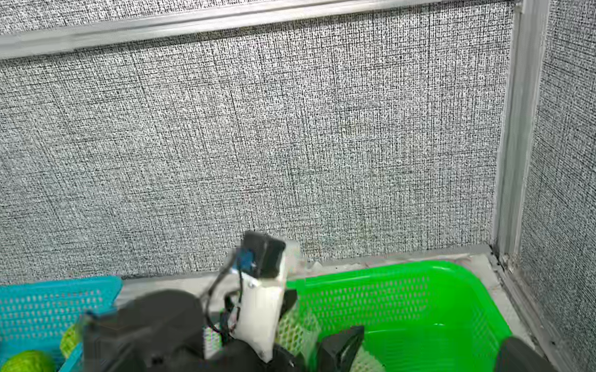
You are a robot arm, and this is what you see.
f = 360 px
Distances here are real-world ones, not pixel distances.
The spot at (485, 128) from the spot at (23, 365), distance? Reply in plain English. Taking depth into account, the spot at (485, 128) and the spot at (23, 365) are 31.5 in apart.
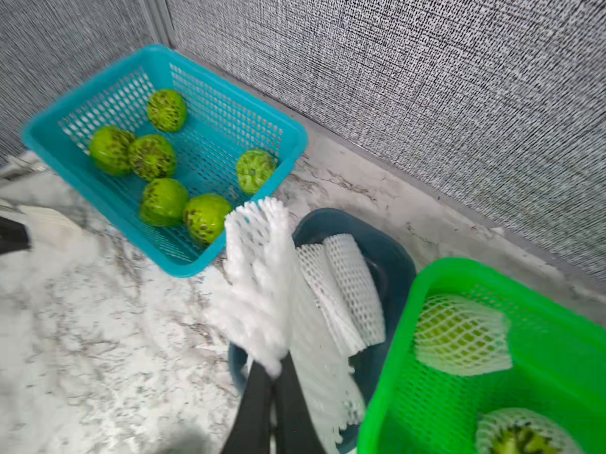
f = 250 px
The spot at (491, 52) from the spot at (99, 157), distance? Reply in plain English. Taking depth into account, the spot at (491, 52) and the spot at (99, 157) are 21.7 in apart.
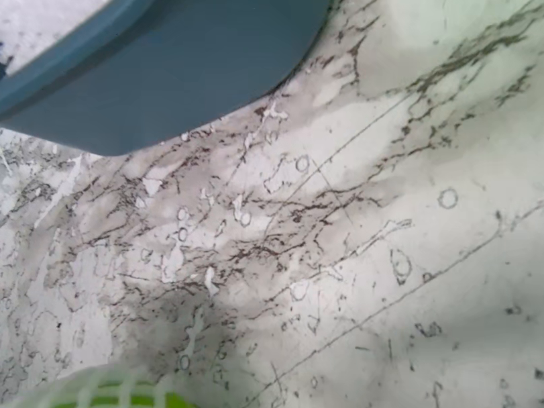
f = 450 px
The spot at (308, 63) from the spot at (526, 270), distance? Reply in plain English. Taking depth into account, the spot at (308, 63) and the spot at (526, 270) are 4.1 in apart.
